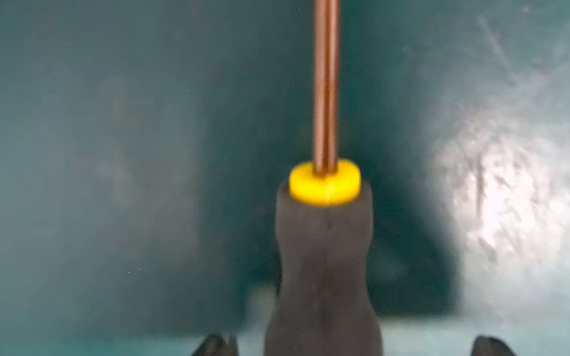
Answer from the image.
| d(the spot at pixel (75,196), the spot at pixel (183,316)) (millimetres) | 36 |
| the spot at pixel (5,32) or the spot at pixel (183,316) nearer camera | spot at pixel (5,32) |
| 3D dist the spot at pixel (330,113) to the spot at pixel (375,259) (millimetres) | 37 |
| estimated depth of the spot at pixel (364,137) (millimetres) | 90 |
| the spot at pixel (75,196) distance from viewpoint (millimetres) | 103 |
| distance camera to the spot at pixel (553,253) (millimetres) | 95 |
